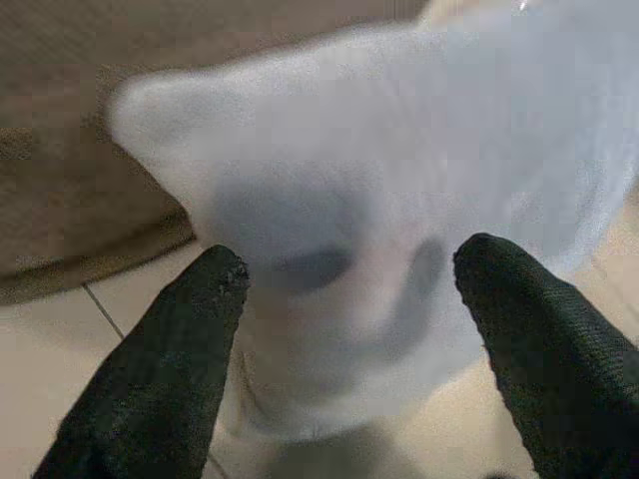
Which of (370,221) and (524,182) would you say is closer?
(370,221)

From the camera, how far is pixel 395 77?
13.2 centimetres

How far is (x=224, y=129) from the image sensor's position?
119mm

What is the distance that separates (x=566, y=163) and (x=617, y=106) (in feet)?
0.130

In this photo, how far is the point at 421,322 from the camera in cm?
17.4

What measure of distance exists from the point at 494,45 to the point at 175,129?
0.387ft

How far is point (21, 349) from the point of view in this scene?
39.0 centimetres

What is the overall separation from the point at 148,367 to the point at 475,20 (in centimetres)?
16.2

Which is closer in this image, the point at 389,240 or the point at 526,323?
the point at 526,323

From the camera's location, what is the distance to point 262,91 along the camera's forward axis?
0.398 feet

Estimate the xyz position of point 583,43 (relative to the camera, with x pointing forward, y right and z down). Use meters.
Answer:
(0.165, 0.107, -0.080)

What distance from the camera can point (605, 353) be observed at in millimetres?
61

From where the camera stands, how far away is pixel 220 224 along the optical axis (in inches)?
5.08

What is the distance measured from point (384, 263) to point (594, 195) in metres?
0.117

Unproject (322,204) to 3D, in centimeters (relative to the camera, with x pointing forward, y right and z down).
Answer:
(12.7, 0.1, -1.1)

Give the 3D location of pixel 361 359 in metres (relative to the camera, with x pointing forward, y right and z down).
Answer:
(0.189, 0.019, 0.056)

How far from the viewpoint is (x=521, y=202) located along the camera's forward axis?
156mm

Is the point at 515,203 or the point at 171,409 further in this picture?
the point at 515,203

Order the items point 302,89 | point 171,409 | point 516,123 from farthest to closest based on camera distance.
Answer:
point 516,123, point 302,89, point 171,409

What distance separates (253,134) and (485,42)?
95 mm

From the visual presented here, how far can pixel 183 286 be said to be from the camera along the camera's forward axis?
0.082 metres

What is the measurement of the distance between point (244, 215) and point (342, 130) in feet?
0.132

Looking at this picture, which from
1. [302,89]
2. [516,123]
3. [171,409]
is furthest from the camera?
[516,123]
